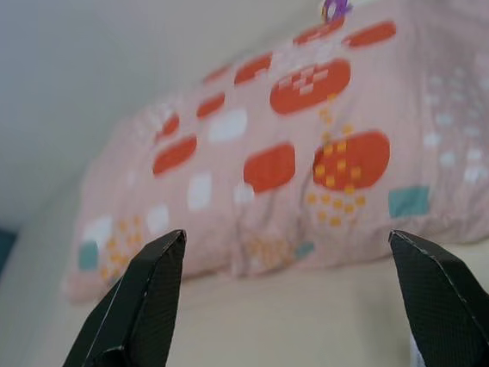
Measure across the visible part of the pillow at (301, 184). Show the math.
Real size ≈ 29.3 cm
Edges: (279, 45), (314, 266)
Apparent size = √((314 - 279)² + (266 - 45)²) = 224 px
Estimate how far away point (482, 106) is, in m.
0.32
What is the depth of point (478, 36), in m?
0.38
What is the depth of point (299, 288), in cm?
41.4
